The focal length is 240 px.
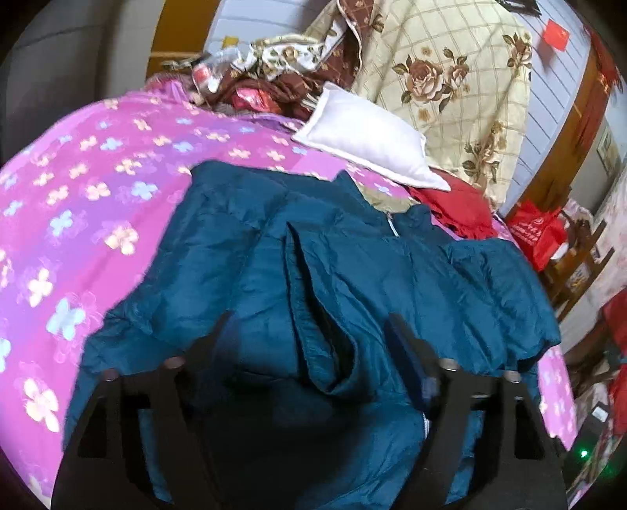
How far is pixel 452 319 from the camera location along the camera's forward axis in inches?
6.60

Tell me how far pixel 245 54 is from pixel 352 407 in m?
0.913

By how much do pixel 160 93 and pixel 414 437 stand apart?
91.3 centimetres

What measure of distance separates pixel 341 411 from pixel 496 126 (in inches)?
40.07

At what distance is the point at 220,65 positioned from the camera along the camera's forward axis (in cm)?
57.3

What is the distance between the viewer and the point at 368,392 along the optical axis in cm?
14.3

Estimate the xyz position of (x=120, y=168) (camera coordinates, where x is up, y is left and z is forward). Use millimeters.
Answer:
(132, 282, 260)

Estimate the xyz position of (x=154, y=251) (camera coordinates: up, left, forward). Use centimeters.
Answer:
(0.6, 15.0, 20.1)

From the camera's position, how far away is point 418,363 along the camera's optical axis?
0.247 ft

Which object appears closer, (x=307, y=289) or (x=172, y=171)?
(x=307, y=289)

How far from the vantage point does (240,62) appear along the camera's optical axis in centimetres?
56.9

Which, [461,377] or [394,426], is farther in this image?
[394,426]

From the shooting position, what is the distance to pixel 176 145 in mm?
348

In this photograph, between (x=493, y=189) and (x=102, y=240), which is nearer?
(x=102, y=240)

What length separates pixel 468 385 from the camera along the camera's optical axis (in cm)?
5.9

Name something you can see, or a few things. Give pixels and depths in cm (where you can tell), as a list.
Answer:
- teal quilted puffer jacket (337, 271): 17.1 cm
- white pillow (365, 137): 57.3 cm
- pink flowered sheet (90, 204)
- cream rose-print quilt (451, 79): 60.1 cm
- red garment (459, 208): 54.6 cm

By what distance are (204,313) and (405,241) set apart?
188 millimetres

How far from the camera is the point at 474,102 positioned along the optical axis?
651mm
